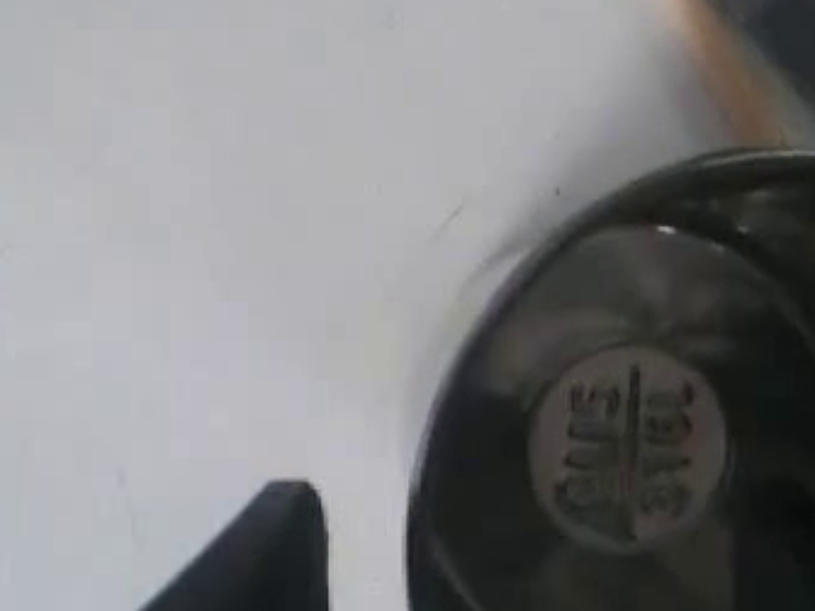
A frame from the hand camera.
Operator: Relative to the hand, does the mug at (628, 446) fall on the left or right?
Robot: right
Operator: Distance from the jaw tips to the mug at (628, 446) along the approach axis? Use centimetres. A rough figure will do. Digits only.
Robot: 7
